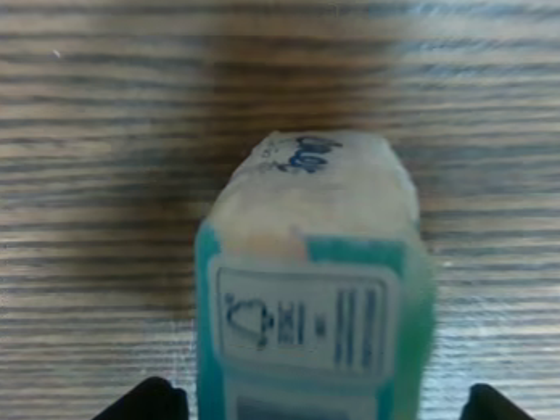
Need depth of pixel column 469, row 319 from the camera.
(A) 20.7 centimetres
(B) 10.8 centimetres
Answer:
B
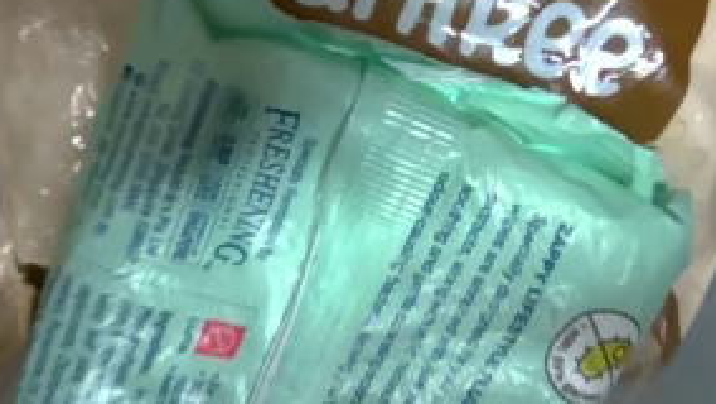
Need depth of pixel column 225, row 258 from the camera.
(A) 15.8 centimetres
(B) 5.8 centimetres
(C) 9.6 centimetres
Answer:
C
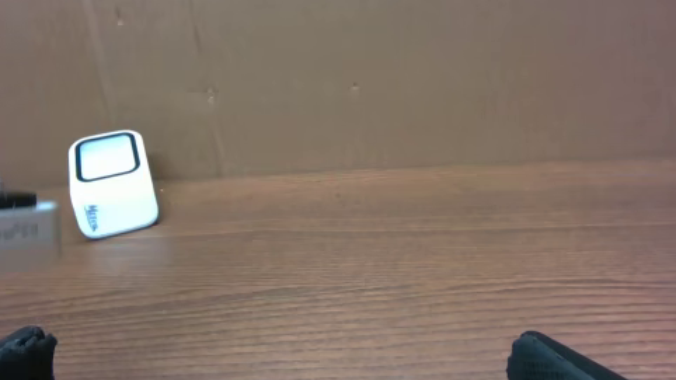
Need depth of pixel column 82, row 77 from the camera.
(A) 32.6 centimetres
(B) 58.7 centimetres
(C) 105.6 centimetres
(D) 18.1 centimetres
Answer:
B
